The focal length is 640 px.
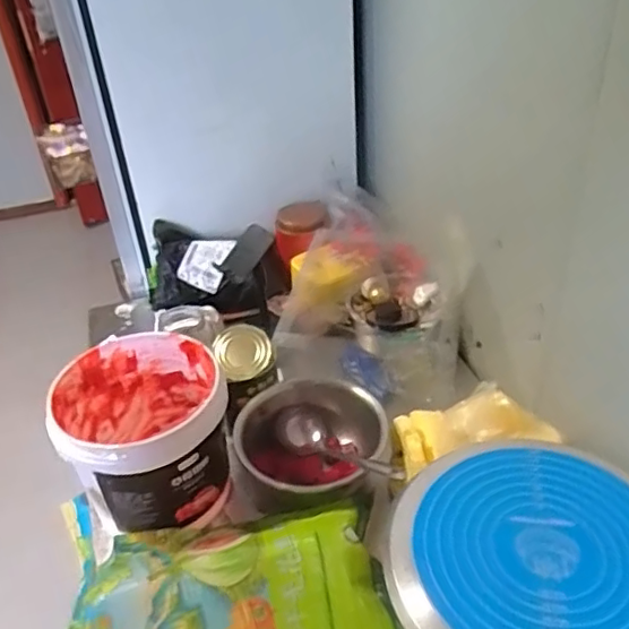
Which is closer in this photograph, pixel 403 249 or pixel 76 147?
pixel 403 249

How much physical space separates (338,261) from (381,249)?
0.284ft

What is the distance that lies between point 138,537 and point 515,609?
431 mm

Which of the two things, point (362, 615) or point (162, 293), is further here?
point (162, 293)

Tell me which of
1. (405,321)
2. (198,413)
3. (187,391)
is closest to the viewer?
(198,413)

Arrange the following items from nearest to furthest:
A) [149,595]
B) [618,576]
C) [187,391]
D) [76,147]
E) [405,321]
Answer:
1. [618,576]
2. [149,595]
3. [187,391]
4. [405,321]
5. [76,147]

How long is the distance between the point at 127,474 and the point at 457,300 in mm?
570

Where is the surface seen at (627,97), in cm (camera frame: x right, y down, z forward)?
(31.1, -21.6, 63.7)

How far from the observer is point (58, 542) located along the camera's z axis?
86.40 inches

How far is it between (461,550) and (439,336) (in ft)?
1.39

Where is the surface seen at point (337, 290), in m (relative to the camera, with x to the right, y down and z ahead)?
(0.040, -0.042, 1.104)

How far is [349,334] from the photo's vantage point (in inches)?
40.43

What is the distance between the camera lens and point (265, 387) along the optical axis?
902 millimetres

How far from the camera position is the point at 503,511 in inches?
25.80

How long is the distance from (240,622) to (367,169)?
90.1cm

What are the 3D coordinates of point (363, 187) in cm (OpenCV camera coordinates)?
(10.0, -25.9, 130.4)

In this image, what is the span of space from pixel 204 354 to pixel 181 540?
8.83 inches

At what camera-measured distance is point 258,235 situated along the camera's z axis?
3.457ft

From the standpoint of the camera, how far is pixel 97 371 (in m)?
0.84

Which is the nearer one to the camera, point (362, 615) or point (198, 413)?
point (362, 615)

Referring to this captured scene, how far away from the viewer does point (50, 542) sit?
2197mm

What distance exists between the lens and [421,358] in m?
0.99

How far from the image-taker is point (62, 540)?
2202 millimetres
